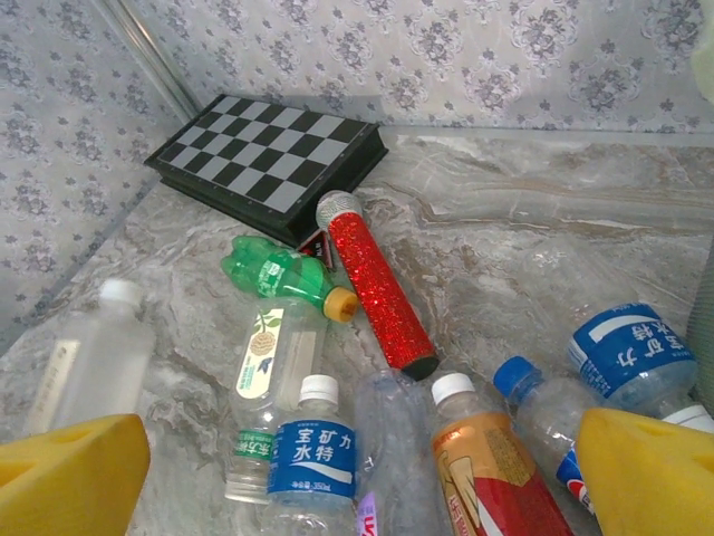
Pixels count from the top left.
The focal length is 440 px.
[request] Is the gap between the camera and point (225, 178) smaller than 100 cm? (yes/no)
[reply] yes
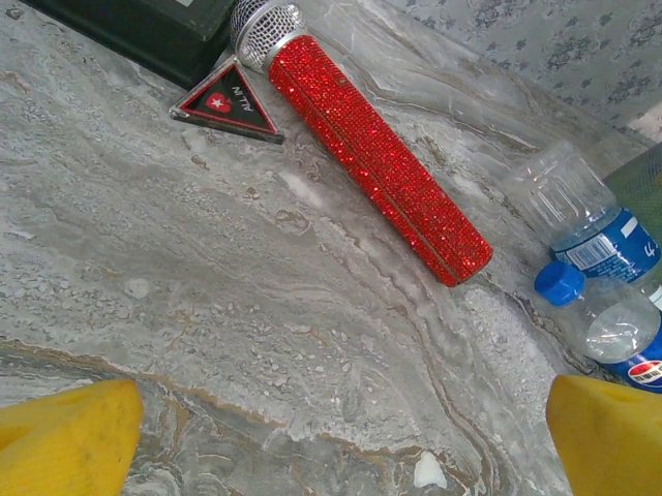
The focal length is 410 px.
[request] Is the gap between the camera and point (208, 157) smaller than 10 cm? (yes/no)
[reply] no
